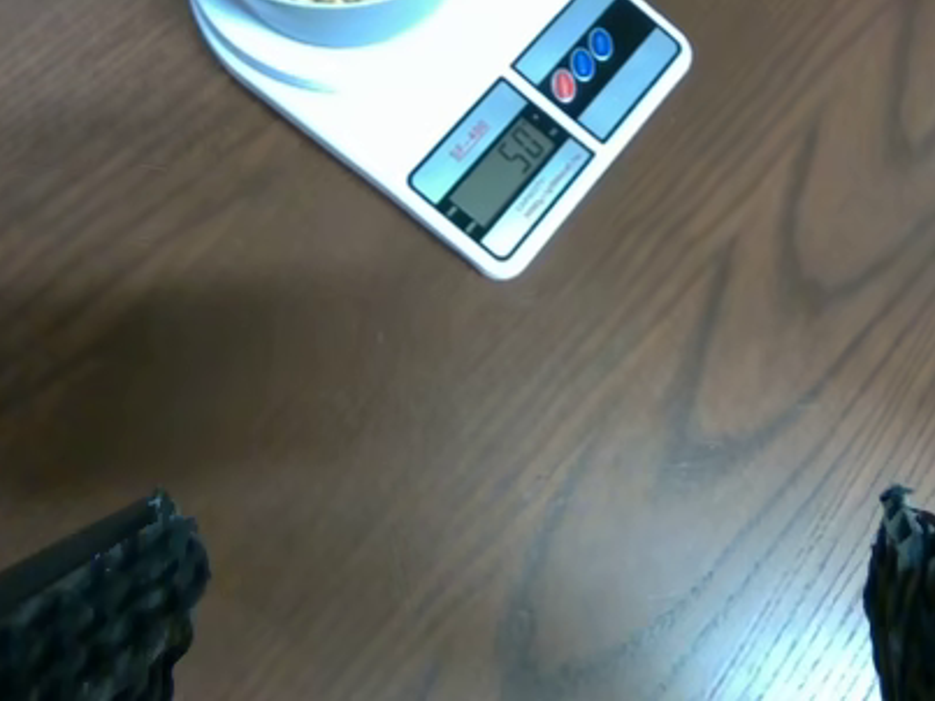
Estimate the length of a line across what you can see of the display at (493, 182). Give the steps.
Physical size ≈ 5.0 cm
Edge pixels: (467, 212), (539, 130)
Size in pixels = √((539 − 467)² + (212 − 130)²) = 109 px
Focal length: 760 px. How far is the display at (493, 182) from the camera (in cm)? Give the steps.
Distance from the camera = focal length × physical size ÷ size in pixels = 760 × 5.0 ÷ 109 = 34.9 cm
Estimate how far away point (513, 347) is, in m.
0.329
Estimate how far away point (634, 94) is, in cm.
35.3
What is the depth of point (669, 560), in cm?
31.2
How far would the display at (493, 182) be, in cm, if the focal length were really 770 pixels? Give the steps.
Distance from the camera = focal length × physical size ÷ size in pixels = 770 × 5.0 ÷ 109 = 35.3 cm
